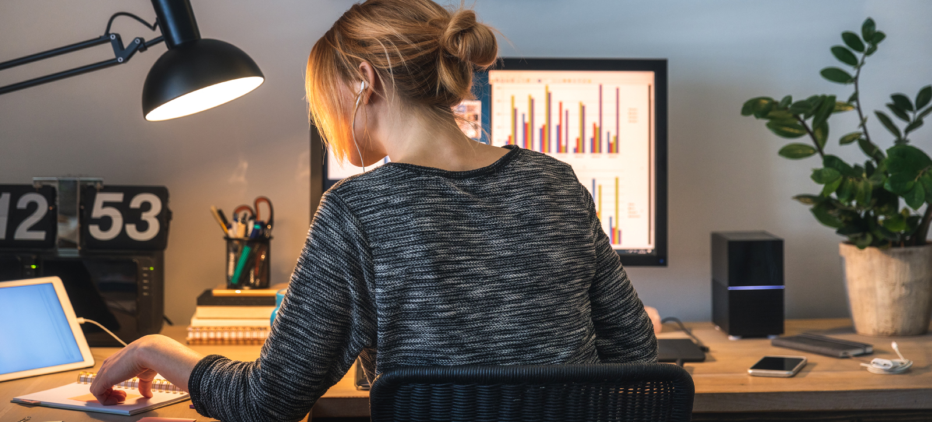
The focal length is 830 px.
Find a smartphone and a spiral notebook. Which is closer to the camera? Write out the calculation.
Smartphone: pixel (777, 366), depth ≈ 127.9 cm
Spiral notebook: pixel (91, 403), depth ≈ 108.0 cm
Compare the depths: 108.0 < 127.9
Closer to the camera: spiral notebook
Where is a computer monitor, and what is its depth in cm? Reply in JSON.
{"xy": [580, 136], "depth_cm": 149.7}
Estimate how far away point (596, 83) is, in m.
1.487
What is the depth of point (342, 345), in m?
0.890
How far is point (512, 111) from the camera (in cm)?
148.7
